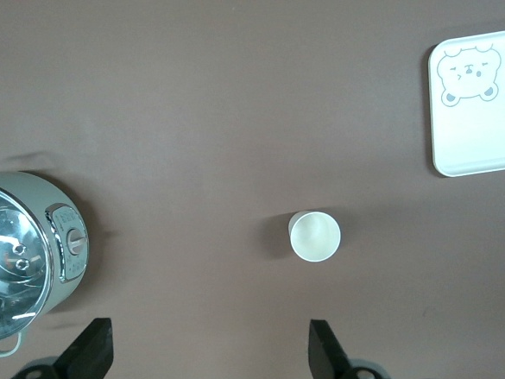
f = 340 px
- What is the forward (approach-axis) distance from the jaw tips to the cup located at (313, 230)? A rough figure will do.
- 42 centimeters
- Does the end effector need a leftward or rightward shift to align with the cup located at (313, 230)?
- right
